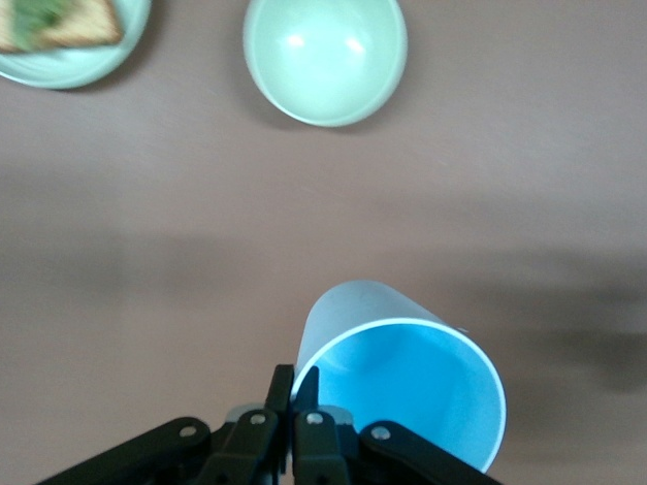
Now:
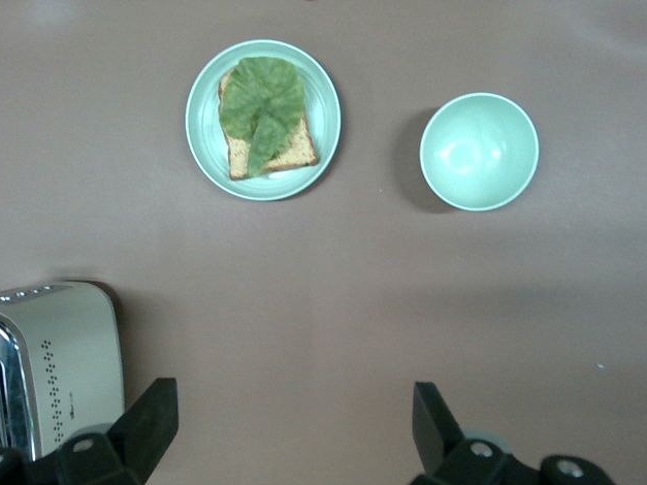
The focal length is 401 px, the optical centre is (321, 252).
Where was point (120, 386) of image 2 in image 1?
out of view
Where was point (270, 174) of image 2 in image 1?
[58, 53]
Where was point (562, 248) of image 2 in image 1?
[434, 188]
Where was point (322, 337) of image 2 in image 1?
[134, 278]
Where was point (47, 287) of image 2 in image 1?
out of view
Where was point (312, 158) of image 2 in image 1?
[112, 33]
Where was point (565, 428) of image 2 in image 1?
hidden
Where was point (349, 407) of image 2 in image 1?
[168, 363]
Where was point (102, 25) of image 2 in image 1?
out of view
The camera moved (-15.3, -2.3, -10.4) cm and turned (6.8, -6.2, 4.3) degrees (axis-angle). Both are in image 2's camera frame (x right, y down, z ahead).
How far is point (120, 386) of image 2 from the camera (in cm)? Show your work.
In image 1: out of view, so can't triangulate
Depth by eye ≈ 55.3 cm
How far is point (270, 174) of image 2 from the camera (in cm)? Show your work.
In image 1: (58, 53)
Lens distortion: small
Corrected for the turn = (58, 53) rotated by (-6.8, 6.2, -4.3) degrees = (115, 135)
Shift in x = 115 - 270 = -155 px
Pixels from centre = 115 - 321 = -206 px
Depth = (focal length × move right - pixels from centre × move ahead) / shift = (401 × (-15.3) - (-206) × (-10.4)) / (-155) = (-6135.3 - 2142.4) / (-155) = -8277.7 / (-155) = 53.4 cm
